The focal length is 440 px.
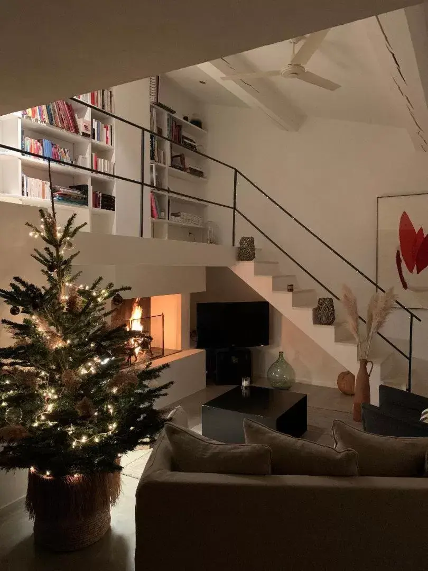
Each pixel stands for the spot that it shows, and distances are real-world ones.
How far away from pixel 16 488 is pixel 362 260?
4565 mm

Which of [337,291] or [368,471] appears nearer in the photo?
[368,471]

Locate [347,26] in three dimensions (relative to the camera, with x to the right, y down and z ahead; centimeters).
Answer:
(99, -192, 328)

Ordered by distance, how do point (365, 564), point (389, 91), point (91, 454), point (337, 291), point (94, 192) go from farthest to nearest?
point (337, 291) > point (94, 192) > point (389, 91) > point (91, 454) > point (365, 564)

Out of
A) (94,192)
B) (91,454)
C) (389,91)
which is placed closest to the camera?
(91,454)

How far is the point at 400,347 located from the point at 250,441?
3.91m

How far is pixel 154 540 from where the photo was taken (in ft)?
6.19

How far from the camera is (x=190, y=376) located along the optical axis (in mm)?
5480

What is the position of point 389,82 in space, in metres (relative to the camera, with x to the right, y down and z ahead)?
(1.25, -1.45, 3.16)

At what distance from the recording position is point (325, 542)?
181 centimetres

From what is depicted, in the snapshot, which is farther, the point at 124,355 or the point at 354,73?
the point at 354,73

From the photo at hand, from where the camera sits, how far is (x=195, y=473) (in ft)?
6.44

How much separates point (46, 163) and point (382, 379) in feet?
13.4

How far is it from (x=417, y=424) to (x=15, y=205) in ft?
8.98

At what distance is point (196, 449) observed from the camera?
2.06 metres

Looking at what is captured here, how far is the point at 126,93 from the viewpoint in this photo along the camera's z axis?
5.26 m

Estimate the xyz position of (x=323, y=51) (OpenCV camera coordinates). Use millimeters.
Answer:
(967, -2063, 3910)

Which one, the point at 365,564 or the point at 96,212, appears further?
the point at 96,212

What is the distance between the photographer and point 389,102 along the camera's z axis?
457 centimetres

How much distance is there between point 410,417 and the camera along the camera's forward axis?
9.24 feet

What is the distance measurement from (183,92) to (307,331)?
3.94 meters

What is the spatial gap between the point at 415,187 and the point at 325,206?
1125 mm

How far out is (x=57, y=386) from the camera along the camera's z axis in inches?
97.4
